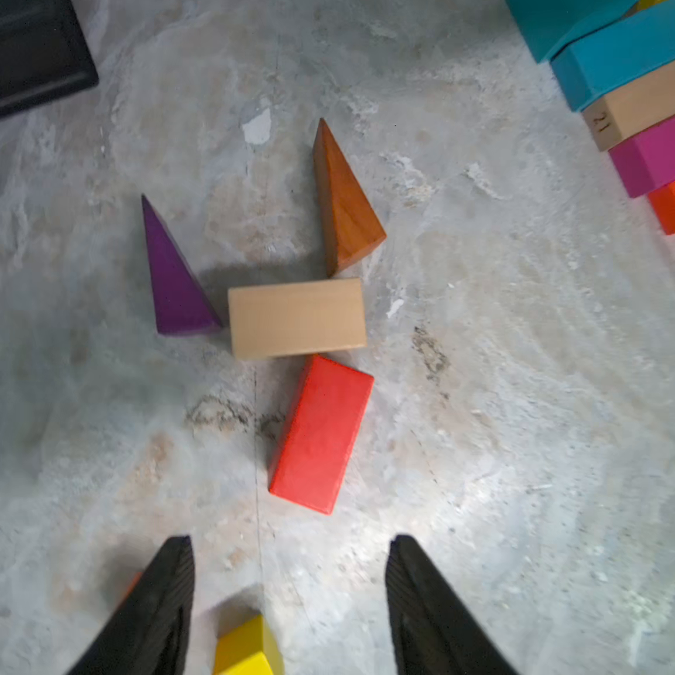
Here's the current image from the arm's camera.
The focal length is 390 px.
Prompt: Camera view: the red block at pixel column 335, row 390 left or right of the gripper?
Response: right

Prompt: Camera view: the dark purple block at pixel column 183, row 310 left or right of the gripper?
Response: left

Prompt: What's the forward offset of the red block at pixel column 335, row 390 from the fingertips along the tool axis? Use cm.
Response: 8.2 cm

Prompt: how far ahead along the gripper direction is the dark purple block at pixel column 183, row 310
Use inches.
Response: 3.6 in

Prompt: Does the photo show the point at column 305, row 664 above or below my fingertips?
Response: below

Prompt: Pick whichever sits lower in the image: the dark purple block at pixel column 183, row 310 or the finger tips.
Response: the finger tips

